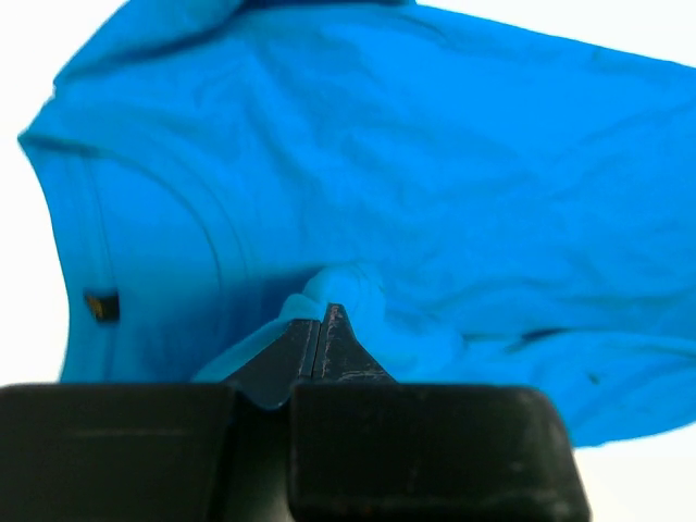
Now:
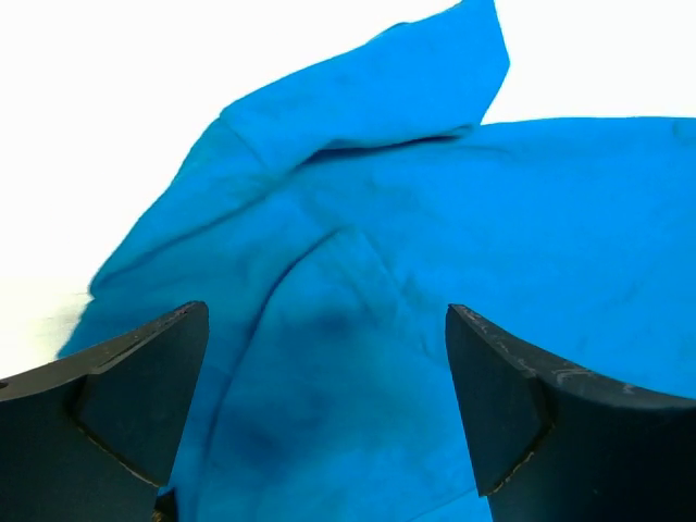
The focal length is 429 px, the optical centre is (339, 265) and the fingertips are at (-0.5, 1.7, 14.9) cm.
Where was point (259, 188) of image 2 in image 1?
[217, 14]
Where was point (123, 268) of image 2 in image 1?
[89, 65]
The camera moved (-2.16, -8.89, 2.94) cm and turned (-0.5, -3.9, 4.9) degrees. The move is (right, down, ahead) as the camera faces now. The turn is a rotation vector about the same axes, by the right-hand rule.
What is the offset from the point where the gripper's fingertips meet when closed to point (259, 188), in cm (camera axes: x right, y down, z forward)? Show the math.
Same point in image 1: (217, 14)
Lens distortion: small
With the camera's turn undone = (217, 14) rotated by (0.5, 3.9, -4.9) degrees = (227, 24)
Parallax in y = 24 - 188 = -164 px
Pixels from centre = 24 - 265 = -241 px
Depth = (focal length * move down - pixels from centre * move ahead) / parallax = (429 * (-8.89) - (-241) * 2.94) / (-164) = (-3813.81 - (-708.54)) / (-164) = -3105.27 / (-164) = 18.9 cm
Right of the camera = (x - centre x) * depth / focal length = (259 - 339) * 18.9 / 429 = -3.5 cm
Down from the camera = (y - centre y) * depth / focal length = (188 - 265) * 18.9 / 429 = -3.4 cm
From the fingertips = (right, down, depth) - fingertips = (-3.5, -3.4, 18.9) - (-0.5, 1.7, 14.9) = (-3.0, -5.1, 4.0) cm
Between the fingers? no
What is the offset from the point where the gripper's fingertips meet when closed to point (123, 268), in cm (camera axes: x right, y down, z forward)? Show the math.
Same point in image 1: (89, 65)
Lens distortion: small
With the camera's turn undone = (89, 65) rotated by (0.5, 3.9, -4.9) degrees = (110, 88)
Parallax in y = 88 - 268 = -180 px
Pixels from centre = 88 - 265 = -177 px
Depth = (focal length * move down - pixels from centre * move ahead) / parallax = (429 * (-8.89) - (-177) * 2.94) / (-180) = (-3813.81 - (-520.38)) / (-180) = -3293.43 / (-180) = 18.3 cm
Right of the camera = (x - centre x) * depth / focal length = (123 - 339) * 18.3 / 429 = -9.2 cm
Down from the camera = (y - centre y) * depth / focal length = (268 - 265) * 18.3 / 429 = 0.1 cm
From the fingertips = (right, down, depth) - fingertips = (-9.2, 0.1, 18.3) - (-0.5, 1.7, 14.9) = (-8.7, -1.6, 3.4) cm
Between the fingers? no
